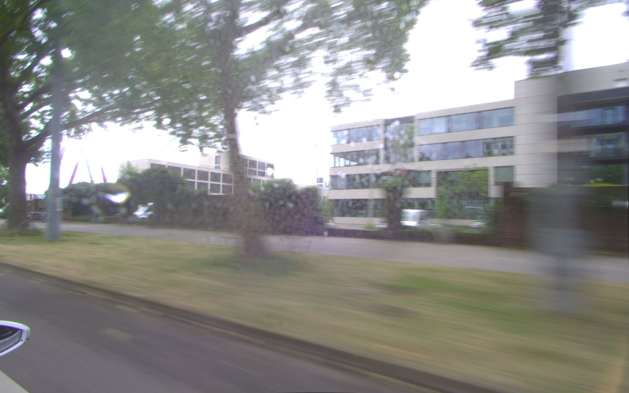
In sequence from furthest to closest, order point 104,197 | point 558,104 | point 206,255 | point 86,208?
point 86,208 > point 104,197 > point 206,255 > point 558,104

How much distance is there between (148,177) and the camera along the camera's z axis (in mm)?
25990

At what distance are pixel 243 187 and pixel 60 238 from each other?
11.1 metres

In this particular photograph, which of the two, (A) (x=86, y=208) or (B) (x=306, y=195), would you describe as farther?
(A) (x=86, y=208)

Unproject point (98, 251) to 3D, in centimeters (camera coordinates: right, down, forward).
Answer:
(-684, 150, 1019)

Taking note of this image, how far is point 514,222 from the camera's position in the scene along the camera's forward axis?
12.6 m

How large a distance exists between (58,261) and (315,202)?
11533 mm

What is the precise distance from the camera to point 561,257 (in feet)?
15.3

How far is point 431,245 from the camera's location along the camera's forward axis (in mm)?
12998

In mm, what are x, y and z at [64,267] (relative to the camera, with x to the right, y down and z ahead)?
(-5667, 1417, 7263)

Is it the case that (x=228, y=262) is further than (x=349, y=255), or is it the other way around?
(x=349, y=255)

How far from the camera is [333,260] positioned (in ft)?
29.1

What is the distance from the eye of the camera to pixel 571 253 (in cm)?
463

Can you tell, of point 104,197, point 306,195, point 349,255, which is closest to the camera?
point 349,255

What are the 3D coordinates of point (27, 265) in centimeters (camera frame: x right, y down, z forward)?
(-675, 142, 754)

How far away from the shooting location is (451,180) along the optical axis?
46.8 meters

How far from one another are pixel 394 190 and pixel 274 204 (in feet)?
23.9

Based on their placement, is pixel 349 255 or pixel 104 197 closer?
pixel 349 255

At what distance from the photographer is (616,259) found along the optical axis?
9.89m

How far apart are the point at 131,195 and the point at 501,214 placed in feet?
88.8

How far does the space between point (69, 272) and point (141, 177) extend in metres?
23.1

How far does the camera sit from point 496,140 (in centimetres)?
4415

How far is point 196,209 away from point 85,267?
1527 centimetres
